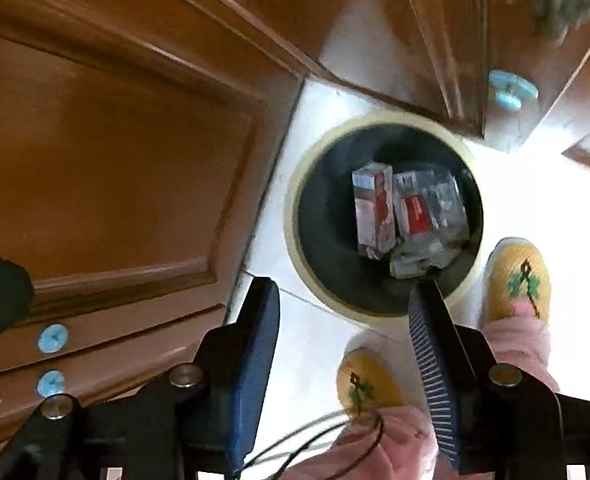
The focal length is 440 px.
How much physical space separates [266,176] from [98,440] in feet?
2.20

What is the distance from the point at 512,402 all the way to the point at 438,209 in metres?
0.51

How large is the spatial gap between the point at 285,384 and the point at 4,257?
56.4 centimetres

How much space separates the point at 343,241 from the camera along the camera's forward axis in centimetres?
60.7

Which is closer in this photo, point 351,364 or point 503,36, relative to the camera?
point 503,36

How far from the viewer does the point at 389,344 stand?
2.334 ft

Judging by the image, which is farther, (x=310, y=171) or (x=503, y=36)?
(x=310, y=171)

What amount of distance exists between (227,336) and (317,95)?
660 millimetres

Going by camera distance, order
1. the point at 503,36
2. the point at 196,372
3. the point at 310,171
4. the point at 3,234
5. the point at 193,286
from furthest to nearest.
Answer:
the point at 193,286 > the point at 310,171 > the point at 3,234 > the point at 503,36 > the point at 196,372

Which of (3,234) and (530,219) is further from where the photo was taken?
(530,219)

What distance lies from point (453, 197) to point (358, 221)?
0.13 meters

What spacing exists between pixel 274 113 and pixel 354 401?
468mm

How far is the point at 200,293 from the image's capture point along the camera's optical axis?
2.233ft

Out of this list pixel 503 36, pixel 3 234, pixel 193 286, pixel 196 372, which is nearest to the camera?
pixel 196 372

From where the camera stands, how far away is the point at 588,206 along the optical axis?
580 mm

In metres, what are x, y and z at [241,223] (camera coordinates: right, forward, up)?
(-0.087, 0.715, 0.026)

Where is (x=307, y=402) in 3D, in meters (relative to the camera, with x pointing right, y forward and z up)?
(0.019, 0.766, -0.295)

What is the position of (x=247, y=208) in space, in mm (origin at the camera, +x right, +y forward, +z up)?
(-77, 716, 50)

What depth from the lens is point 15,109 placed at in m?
0.28

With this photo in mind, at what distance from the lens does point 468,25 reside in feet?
0.65

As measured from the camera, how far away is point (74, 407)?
0.241 feet

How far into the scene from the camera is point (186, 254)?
61.1 centimetres

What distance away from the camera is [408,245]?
1.879 feet
